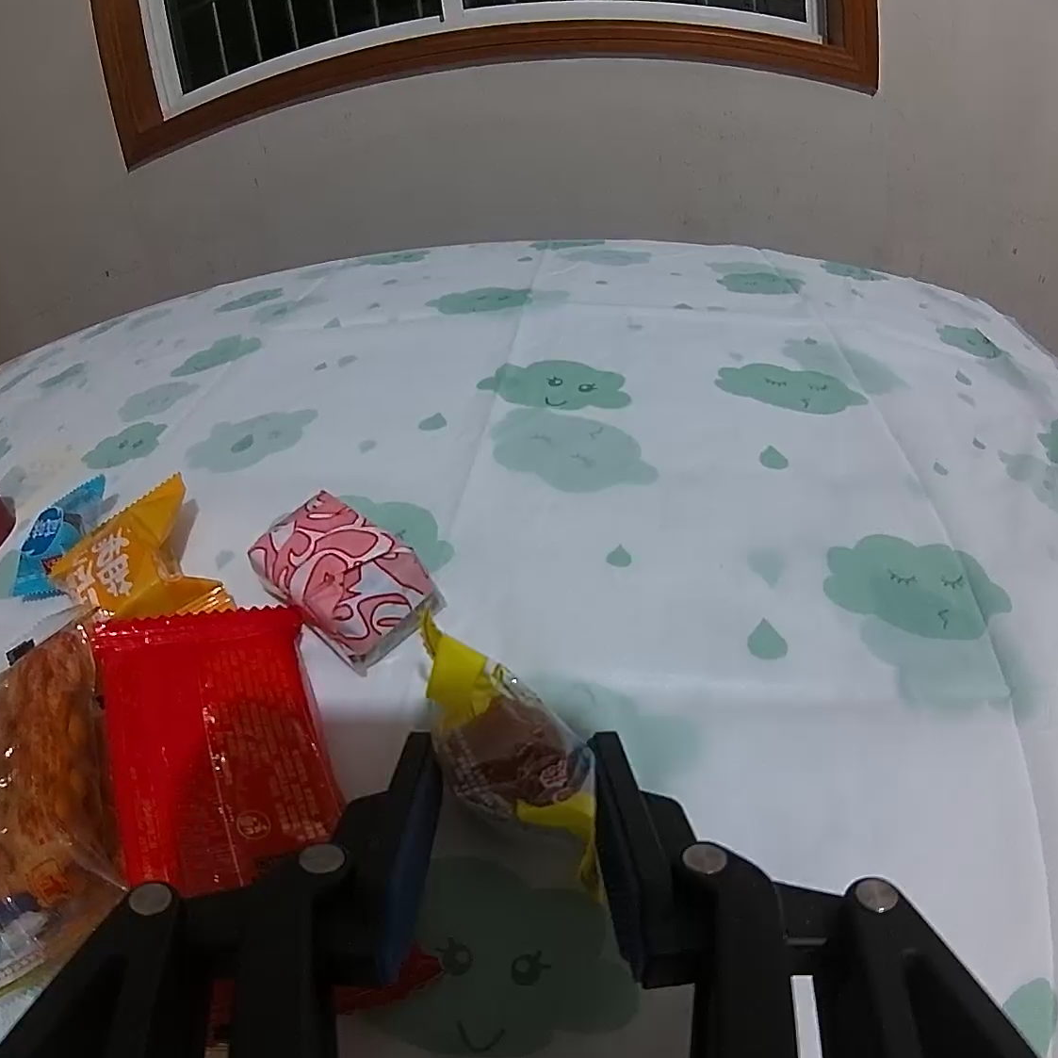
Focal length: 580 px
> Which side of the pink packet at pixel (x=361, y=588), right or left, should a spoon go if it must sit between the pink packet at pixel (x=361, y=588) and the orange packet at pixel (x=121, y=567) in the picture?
left
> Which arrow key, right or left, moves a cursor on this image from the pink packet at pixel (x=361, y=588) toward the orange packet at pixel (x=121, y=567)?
left
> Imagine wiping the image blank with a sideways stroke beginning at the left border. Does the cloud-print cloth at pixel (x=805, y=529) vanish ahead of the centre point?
no
